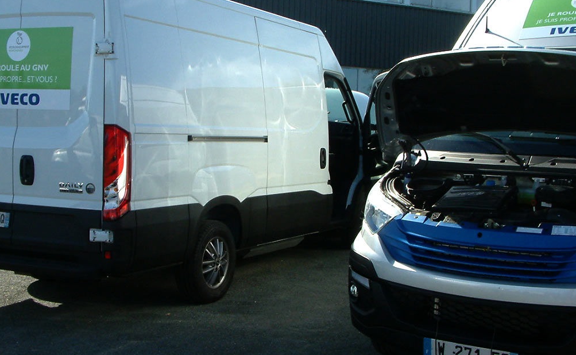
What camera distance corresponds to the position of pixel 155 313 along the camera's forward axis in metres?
5.36

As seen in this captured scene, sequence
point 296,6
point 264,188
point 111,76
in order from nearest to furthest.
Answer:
point 111,76
point 264,188
point 296,6

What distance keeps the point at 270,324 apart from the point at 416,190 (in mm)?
1598

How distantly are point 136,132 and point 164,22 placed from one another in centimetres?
97

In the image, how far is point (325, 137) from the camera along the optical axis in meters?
7.22

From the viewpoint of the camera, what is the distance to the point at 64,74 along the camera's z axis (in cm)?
479

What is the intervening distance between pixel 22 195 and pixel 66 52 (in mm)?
1130

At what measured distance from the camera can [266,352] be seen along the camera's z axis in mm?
4486

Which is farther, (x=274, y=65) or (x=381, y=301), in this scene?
(x=274, y=65)

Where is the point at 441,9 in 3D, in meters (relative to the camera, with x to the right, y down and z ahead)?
(4.94, -5.41, 21.20)

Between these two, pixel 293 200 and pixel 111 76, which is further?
pixel 293 200

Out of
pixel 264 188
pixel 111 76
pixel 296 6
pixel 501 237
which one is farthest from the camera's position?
pixel 296 6

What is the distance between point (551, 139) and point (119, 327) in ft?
11.3

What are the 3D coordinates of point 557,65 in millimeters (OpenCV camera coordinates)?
(1663, -692, 4069)

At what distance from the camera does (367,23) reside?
20.1 metres

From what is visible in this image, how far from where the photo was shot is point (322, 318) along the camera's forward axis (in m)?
5.25

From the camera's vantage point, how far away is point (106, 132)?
15.2ft

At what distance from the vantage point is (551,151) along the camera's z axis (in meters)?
4.48

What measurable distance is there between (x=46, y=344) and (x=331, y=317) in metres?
2.16

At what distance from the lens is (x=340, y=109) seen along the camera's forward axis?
311 inches

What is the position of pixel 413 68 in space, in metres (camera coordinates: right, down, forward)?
(0.87, -0.75, 4.55)

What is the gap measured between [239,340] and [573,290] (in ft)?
7.75

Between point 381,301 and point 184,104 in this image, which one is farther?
point 184,104
